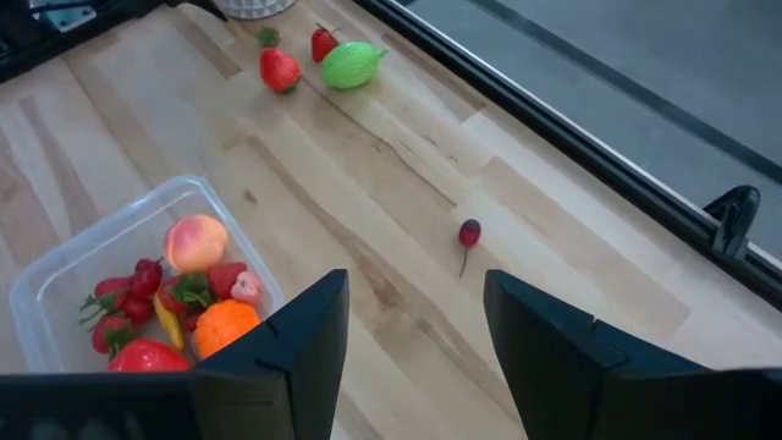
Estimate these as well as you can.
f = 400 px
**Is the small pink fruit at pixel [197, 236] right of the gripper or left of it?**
From what I can see, left.

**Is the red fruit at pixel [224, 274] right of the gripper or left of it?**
From what I can see, left.

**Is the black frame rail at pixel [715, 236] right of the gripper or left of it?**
From what I can see, right.

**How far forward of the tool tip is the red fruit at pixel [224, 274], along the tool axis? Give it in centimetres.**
Roughly 20.6 centimetres ahead of the tips.

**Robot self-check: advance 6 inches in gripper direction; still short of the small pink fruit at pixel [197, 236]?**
yes

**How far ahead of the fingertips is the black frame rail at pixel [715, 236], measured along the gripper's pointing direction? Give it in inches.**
The black frame rail at pixel [715, 236]: 8.7 inches.

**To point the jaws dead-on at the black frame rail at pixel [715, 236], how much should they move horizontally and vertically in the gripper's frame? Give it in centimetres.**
Aligning the claw with the black frame rail at pixel [715, 236] in the gripper frame takes 27.3 centimetres right and 8.0 centimetres down.

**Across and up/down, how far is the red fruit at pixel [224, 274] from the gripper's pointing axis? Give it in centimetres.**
Aligning the claw with the red fruit at pixel [224, 274] in the gripper frame takes 15.3 centimetres left and 10.8 centimetres down.

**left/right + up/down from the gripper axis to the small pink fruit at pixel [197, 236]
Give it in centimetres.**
The gripper should go 17.7 centimetres left and 7.9 centimetres down.

